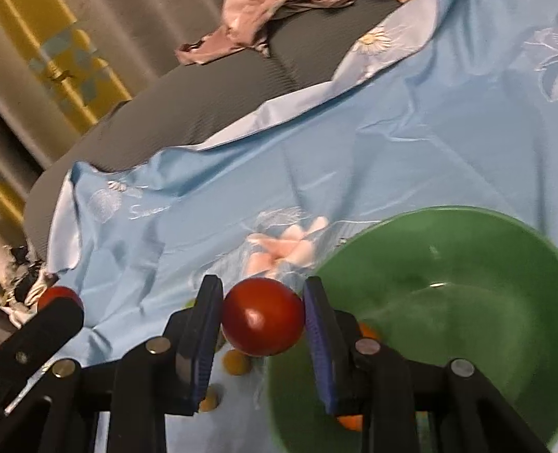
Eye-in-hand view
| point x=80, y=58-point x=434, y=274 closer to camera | point x=434, y=274 |
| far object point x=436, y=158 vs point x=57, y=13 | point x=57, y=13 |
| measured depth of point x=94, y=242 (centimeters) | 58.2 |
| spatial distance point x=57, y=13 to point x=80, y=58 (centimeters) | 19.5 |
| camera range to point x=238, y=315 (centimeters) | 11.2 |
